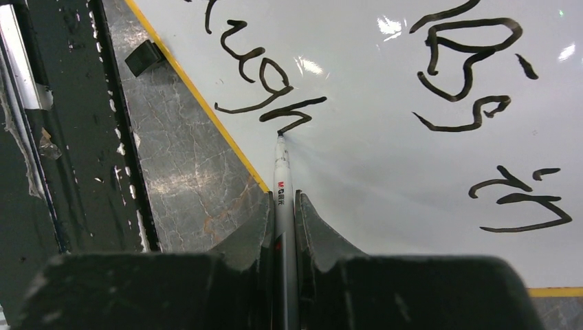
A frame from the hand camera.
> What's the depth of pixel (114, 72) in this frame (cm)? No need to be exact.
22 centimeters
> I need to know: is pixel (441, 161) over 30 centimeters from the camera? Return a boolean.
false
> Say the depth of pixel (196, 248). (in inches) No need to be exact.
10 inches
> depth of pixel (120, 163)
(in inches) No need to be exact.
9 inches
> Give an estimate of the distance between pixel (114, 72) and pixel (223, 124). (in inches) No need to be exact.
4 inches
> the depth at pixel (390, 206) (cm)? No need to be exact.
18 centimeters
